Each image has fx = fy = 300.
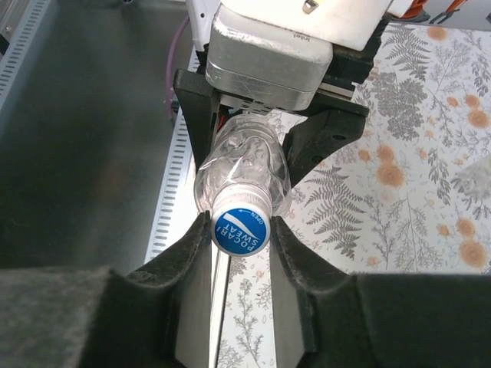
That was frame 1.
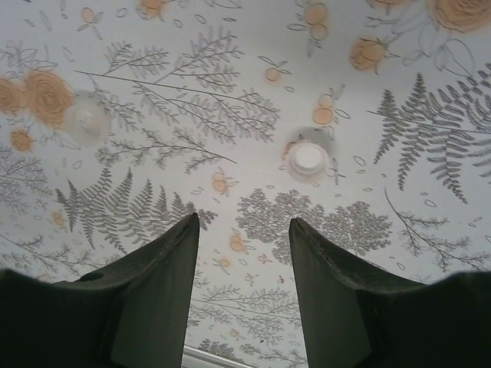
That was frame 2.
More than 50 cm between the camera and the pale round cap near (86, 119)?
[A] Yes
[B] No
B
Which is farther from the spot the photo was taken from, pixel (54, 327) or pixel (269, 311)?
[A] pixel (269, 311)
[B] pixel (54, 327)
A
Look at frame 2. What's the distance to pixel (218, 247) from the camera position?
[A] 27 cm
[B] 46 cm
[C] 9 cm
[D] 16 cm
A
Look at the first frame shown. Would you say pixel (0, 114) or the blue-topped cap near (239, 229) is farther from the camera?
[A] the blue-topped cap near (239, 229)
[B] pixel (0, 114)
B
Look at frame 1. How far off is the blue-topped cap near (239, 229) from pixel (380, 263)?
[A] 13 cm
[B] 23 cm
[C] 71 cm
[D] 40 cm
D
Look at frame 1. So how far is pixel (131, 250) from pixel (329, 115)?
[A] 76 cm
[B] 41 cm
B
